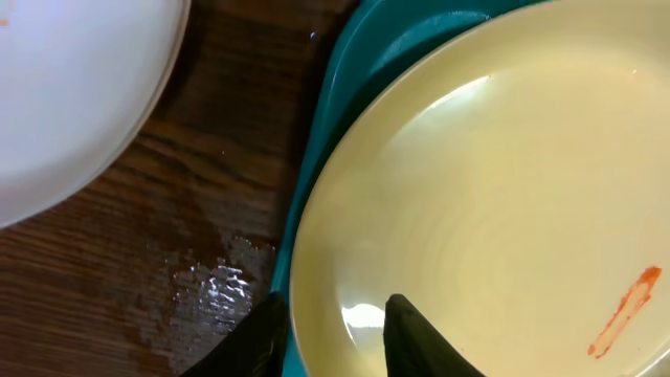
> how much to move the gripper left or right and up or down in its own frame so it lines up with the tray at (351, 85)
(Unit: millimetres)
6 mm right; 53 mm up.
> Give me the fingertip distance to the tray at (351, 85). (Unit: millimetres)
73 mm.
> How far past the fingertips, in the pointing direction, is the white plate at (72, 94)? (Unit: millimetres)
46 mm.
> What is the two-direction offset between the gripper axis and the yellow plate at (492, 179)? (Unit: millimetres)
59 mm right; 20 mm up.
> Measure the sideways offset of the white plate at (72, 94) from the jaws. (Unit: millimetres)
89 mm left.
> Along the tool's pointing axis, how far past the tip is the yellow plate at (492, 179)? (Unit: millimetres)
45 mm.
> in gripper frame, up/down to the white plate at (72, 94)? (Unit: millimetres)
51 mm up.
